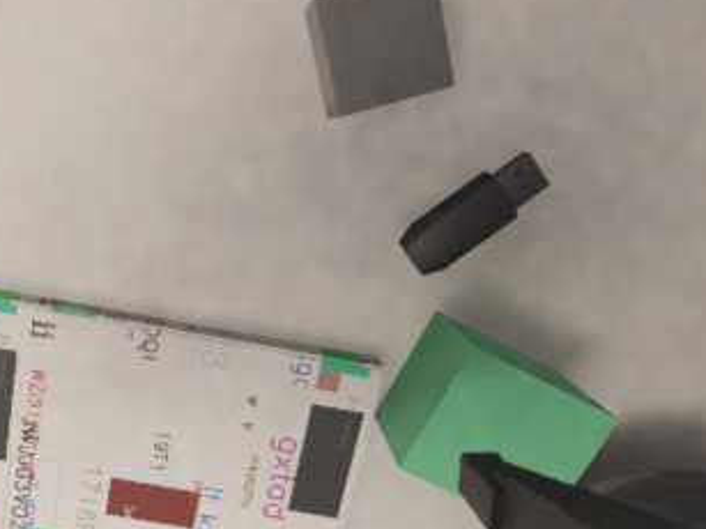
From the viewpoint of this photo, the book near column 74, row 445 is 224 millimetres away.
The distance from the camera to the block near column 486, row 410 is 210 millimetres.
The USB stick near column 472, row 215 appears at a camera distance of 231 millimetres.
